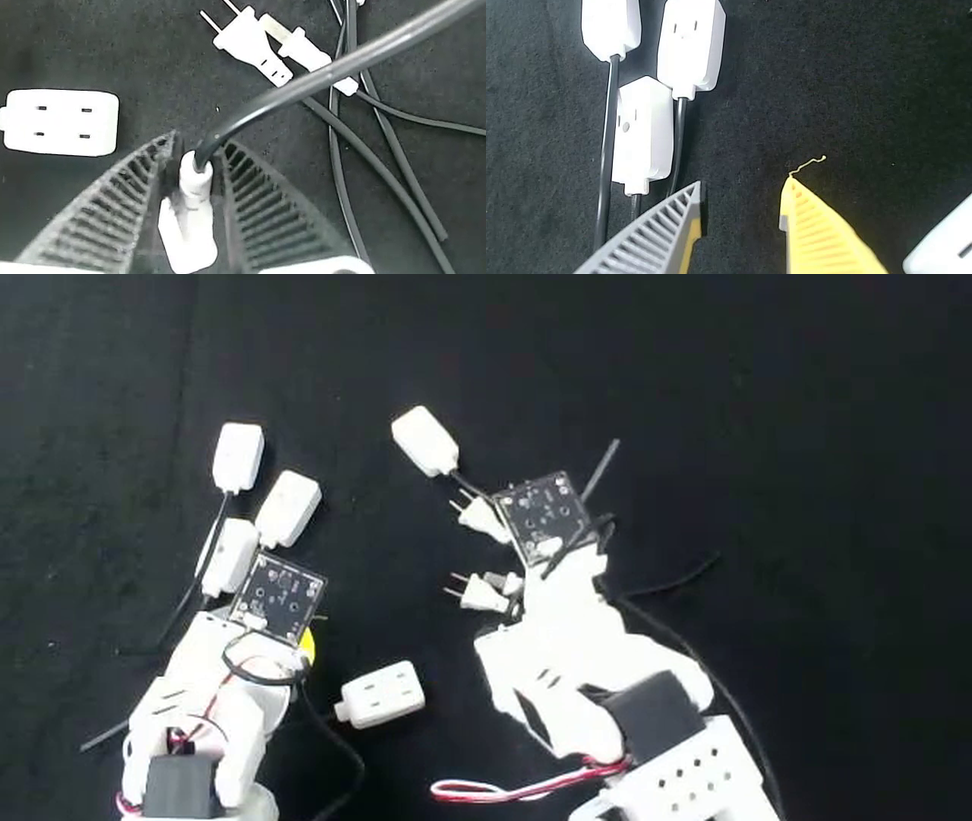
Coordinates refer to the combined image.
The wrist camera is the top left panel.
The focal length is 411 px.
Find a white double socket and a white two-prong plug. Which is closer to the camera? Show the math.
White double socket: pixel (61, 122), depth ≈ 18.6 cm
White two-prong plug: pixel (187, 237), depth ≈ 13.1 cm
Depths: 13.1 < 18.6
Closer to the camera: white two-prong plug
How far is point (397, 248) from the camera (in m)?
0.183
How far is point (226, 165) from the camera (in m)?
0.115
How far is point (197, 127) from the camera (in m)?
0.198
